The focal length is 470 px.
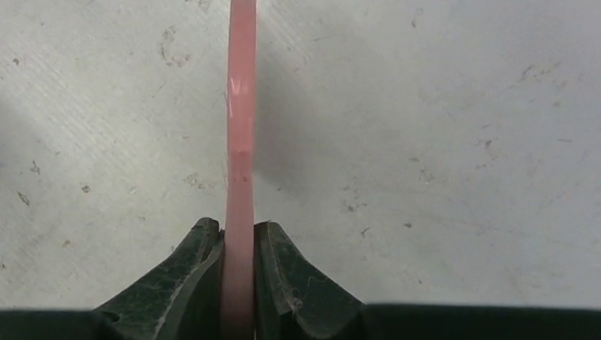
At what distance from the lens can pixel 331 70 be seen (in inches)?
12.03

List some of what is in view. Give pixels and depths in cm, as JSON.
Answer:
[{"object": "table", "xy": [464, 72], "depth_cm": 31.3}, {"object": "pink brush", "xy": [238, 105], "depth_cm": 16.3}]

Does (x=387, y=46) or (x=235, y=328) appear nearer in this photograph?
(x=235, y=328)

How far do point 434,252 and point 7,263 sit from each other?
11.87 inches

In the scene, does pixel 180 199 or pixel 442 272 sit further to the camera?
pixel 442 272

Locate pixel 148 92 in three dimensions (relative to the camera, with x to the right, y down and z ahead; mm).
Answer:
(-99, -51, 298)

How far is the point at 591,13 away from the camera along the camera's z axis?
312 mm

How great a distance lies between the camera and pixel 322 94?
0.308 metres

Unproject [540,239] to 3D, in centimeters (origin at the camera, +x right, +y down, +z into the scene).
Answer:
(16.3, 4.7, 34.2)

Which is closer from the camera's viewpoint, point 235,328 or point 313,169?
point 235,328

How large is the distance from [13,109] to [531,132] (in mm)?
341

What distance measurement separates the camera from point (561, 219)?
1.116 ft

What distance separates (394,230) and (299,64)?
0.129 metres

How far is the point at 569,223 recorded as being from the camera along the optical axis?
1.119 feet

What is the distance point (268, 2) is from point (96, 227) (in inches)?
7.44

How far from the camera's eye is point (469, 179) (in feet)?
1.079

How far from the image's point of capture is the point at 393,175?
12.75 inches

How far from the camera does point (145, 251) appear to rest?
321 mm
